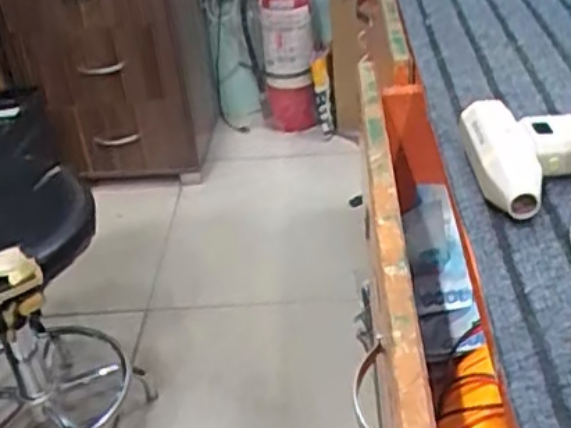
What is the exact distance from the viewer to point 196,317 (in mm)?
1675

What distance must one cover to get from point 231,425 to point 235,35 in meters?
1.250

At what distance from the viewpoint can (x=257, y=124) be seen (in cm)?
230.8

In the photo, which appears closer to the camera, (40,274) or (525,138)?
(525,138)

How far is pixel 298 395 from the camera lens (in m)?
1.410

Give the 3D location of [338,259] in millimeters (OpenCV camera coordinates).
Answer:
(109, 93, 1612)

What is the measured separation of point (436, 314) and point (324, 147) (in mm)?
1503

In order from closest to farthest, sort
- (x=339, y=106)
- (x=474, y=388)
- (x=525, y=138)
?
(x=525, y=138), (x=474, y=388), (x=339, y=106)

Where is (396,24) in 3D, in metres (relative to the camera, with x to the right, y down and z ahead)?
(0.110, -0.188, 0.768)

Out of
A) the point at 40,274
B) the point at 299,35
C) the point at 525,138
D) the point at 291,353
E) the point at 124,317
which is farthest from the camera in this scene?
the point at 299,35

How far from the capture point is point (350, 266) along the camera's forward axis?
1.599 meters

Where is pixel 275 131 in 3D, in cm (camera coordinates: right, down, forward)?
(-2.8, -24.2, 228.9)

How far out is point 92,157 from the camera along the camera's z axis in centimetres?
202.8

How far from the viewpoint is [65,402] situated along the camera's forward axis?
1409 millimetres

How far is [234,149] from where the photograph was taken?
2206mm

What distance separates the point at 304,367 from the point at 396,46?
0.859m

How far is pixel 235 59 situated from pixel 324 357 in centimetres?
117.8

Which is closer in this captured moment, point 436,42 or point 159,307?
point 436,42

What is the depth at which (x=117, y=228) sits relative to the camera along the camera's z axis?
192.3cm

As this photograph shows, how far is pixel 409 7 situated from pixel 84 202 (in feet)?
2.021

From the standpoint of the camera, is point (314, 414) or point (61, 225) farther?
point (314, 414)

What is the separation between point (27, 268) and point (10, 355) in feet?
1.343

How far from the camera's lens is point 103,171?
2.078 m
